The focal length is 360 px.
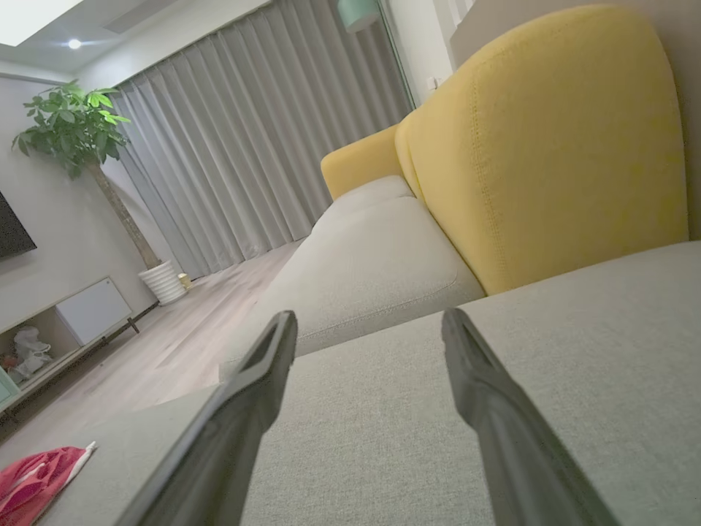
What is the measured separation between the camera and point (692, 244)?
0.43 m

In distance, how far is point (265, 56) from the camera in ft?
11.80

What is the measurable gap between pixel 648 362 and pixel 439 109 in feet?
1.84

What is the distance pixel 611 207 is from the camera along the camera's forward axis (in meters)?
0.51

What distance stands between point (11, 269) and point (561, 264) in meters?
3.25

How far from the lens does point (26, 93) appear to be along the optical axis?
10.205ft

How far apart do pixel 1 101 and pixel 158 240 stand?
167.8cm

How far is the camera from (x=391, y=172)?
2.85 meters

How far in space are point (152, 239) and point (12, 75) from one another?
1.72m

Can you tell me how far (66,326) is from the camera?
233.2cm

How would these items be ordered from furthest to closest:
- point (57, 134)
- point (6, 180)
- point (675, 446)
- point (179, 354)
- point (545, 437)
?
point (57, 134) > point (6, 180) > point (179, 354) > point (675, 446) > point (545, 437)

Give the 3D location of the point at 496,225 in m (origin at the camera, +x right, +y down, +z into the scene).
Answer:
(0.227, -0.058, 0.556)

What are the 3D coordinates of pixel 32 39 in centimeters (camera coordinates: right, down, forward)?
(-254.6, -179.5, 296.4)

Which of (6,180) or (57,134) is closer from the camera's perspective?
(6,180)

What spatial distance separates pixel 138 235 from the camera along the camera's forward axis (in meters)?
3.44

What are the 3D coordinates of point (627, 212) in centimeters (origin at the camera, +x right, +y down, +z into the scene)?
(40.5, -7.4, 50.9)

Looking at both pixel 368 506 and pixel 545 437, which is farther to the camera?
pixel 368 506

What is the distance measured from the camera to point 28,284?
2528 mm

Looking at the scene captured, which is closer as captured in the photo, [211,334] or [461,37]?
[461,37]

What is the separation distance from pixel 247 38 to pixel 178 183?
1.61 metres

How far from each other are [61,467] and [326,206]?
11.892 feet

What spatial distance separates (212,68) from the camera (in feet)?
12.02

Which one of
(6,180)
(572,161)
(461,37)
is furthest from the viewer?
(6,180)
